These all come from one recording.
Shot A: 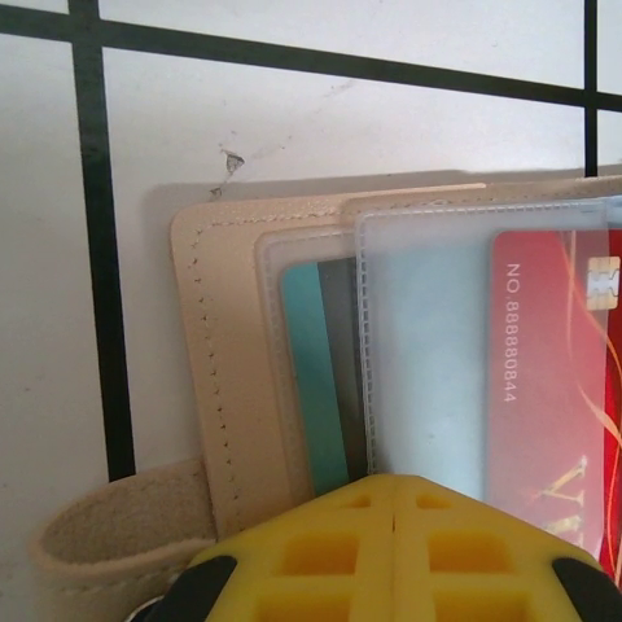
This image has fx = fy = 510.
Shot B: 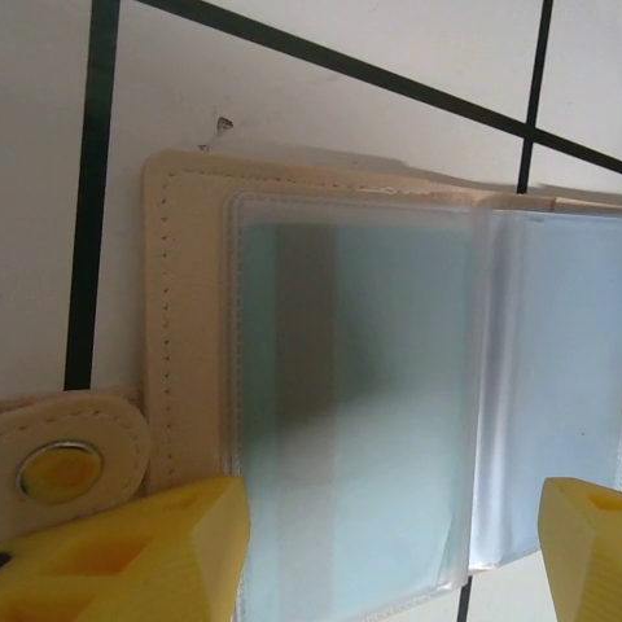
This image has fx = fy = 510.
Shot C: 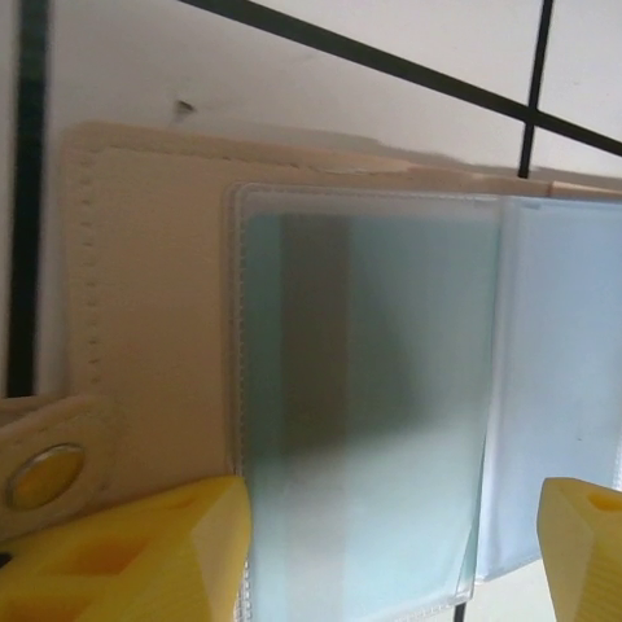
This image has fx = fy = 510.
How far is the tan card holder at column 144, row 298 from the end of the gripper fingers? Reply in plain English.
Around 5.5 cm to the tan card holder at column 144, row 298.
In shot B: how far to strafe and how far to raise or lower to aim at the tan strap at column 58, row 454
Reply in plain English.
5.5 cm left and 1.5 cm up, then it's aligned.
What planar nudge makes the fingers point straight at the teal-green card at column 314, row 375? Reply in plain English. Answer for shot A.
Move the gripper 1.4 cm left and 2.5 cm up.
